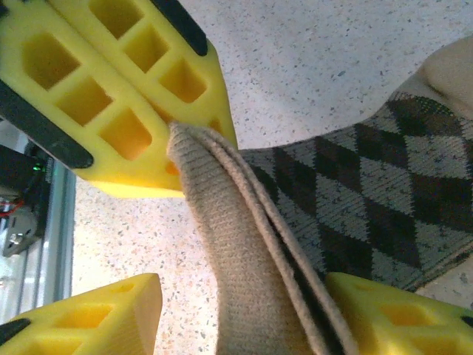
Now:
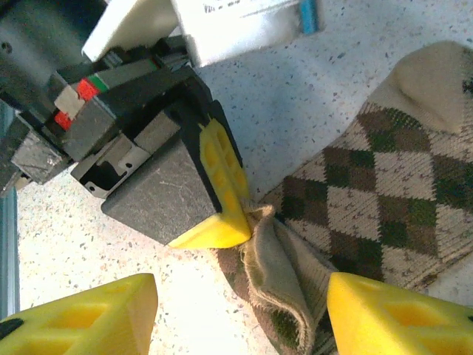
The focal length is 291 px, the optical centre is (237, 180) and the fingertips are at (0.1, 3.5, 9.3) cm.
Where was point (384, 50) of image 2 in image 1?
[380, 68]
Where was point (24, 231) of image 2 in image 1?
[78, 219]
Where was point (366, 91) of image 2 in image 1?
[360, 106]
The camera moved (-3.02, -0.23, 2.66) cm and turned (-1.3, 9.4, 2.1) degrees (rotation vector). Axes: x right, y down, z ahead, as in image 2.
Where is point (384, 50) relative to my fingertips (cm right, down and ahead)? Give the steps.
Same point in image 1: (380, 68)
Lens distortion: small
Without the rotation = (380, 68) rotated by (1.3, -9.4, -2.1) degrees = (322, 64)
Disparity in x = 322 − 384 = -62 px
Pixels from centre = 322 − 237 = 85 px
Depth = (focal length × move right − pixels from centre × move ahead) ÷ disparity = (291 × (-3.02) − 85 × 2.66) ÷ (-62) = (-878.82 − 226.1) ÷ (-62) = -1104.92 ÷ (-62) = 17.8 cm
Right of the camera ≈ 9.2 cm
Down from the camera ≈ -8.0 cm
From the fingertips = (right, down, depth) − fingertips = (9.2, -8.0, 17.8) − (0.1, 3.5, 9.3) = (9.1, -11.5, 8.5) cm
Would closing now pinch that exact spot? no
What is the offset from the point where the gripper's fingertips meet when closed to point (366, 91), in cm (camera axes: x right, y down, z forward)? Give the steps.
Same point in image 1: (360, 106)
Lens distortion: small
Without the rotation = (360, 106) rotated by (1.3, -9.4, -2.1) degrees = (305, 100)
Disparity in x = 305 − 366 = -61 px
Pixels from centre = 305 − 237 = 68 px
Depth = (focal length × move right − pixels from centre × move ahead) ÷ disparity = (291 × (-3.02) − 68 × 2.66) ÷ (-61) = (-878.82 − 180.88) ÷ (-61) = -1059.7 ÷ (-61) = 17.4 cm
Right of the camera = (x − centre x) × depth ÷ focal length = (366 − 237) × 17.4 ÷ 291 = 7.7 cm
Down from the camera = (y − centre y) × depth ÷ focal length = (91 − 180) × 17.4 ÷ 291 = -5.3 cm
From the fingertips = (right, down, depth) − fingertips = (7.7, -5.3, 17.4) − (0.1, 3.5, 9.3) = (7.6, -8.8, 8.1) cm
Would closing now pinch that exact spot? no
